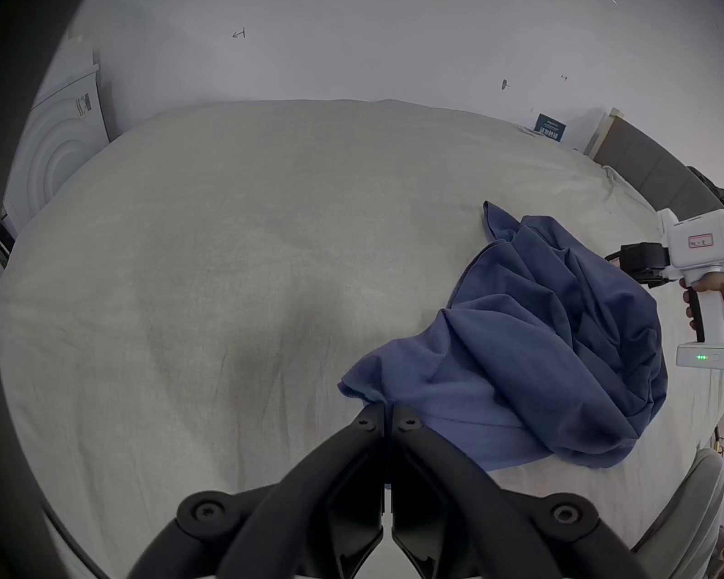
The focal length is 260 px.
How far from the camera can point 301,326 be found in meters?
0.204

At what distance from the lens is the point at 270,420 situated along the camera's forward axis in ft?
0.522

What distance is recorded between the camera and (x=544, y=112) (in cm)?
75.1

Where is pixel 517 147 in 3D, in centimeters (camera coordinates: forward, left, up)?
(57.4, -43.1, 41.0)

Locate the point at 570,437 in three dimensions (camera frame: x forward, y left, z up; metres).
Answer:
(0.130, -0.155, -0.114)

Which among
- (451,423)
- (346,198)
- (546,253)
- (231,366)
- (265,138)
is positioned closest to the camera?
(451,423)

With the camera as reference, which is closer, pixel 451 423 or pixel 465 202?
pixel 451 423

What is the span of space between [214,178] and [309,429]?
357 mm

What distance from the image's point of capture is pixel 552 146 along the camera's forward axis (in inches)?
27.71

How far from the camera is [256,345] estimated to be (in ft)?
0.623

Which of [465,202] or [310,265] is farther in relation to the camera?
[465,202]

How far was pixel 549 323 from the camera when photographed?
0.202 metres

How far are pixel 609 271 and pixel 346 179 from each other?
35.4 centimetres

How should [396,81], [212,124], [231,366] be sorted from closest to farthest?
[231,366], [212,124], [396,81]

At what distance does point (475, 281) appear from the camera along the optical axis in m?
0.237

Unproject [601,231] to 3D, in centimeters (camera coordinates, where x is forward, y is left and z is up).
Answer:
(36.9, -48.8, 12.4)

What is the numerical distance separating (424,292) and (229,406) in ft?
0.621

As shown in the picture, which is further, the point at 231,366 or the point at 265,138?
the point at 265,138

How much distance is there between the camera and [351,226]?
10.99 inches

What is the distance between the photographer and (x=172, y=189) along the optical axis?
304 millimetres

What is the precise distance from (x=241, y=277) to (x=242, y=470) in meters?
0.162

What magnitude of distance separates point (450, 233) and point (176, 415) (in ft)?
1.065

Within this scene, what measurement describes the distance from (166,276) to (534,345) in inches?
13.10
